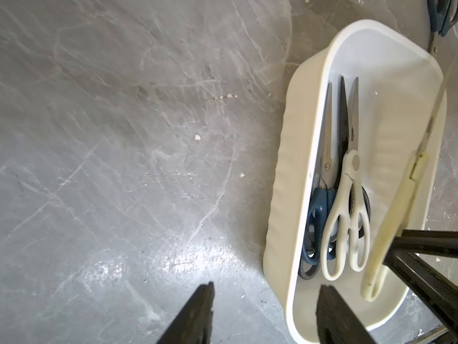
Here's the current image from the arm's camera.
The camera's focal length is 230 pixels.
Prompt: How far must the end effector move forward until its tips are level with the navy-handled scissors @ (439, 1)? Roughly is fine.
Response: 0.30 metres.

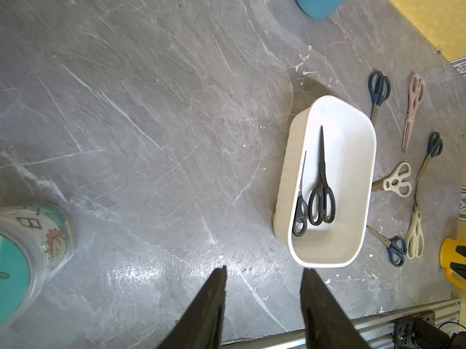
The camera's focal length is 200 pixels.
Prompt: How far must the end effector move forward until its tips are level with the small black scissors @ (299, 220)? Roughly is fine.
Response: 0.20 metres.

